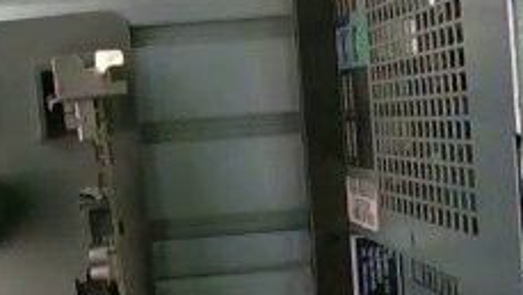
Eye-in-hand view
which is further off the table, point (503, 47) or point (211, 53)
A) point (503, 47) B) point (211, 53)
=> A) point (503, 47)
